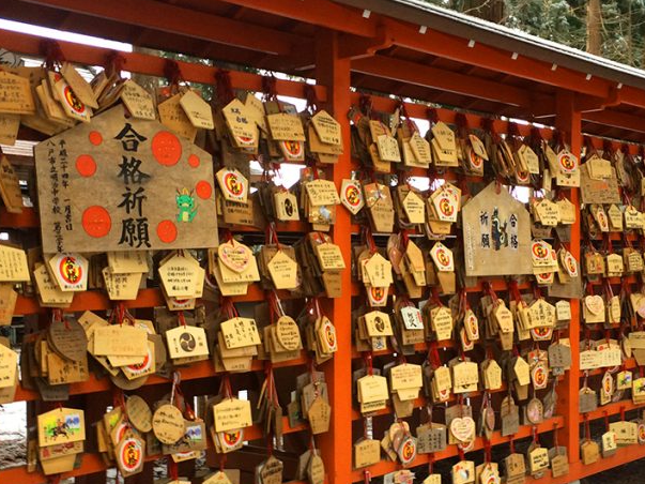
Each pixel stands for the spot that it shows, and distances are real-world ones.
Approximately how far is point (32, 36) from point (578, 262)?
3.56m

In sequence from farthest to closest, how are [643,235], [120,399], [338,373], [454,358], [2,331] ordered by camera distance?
[2,331] > [643,235] > [454,358] > [338,373] > [120,399]

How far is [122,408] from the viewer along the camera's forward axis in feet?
10.7

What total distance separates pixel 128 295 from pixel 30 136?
74cm

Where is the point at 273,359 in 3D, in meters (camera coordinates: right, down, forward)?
(-0.21, 0.51, 3.78)

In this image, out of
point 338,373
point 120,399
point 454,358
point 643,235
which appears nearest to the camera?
point 120,399

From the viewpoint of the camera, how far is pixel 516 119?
6231mm

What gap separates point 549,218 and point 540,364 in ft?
2.89

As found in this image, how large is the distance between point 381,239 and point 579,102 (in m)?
1.55

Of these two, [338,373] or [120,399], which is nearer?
[120,399]

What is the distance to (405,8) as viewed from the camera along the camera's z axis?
3766 millimetres

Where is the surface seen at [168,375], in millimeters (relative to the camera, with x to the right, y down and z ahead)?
(-613, 531, 3441)

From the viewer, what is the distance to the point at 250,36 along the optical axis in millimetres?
4083

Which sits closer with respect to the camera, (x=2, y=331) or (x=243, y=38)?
(x=243, y=38)

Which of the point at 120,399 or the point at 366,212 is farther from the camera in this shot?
the point at 366,212

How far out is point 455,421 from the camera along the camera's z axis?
463 centimetres

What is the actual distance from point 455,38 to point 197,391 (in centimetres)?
232

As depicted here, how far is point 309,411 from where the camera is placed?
3.90 metres

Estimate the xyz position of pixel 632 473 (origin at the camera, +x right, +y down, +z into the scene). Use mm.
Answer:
(2548, 1900, 6947)

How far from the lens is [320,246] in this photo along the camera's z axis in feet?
12.8

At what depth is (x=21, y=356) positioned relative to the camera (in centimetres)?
301

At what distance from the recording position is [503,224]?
4920 millimetres

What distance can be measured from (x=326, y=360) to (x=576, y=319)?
2.11 metres
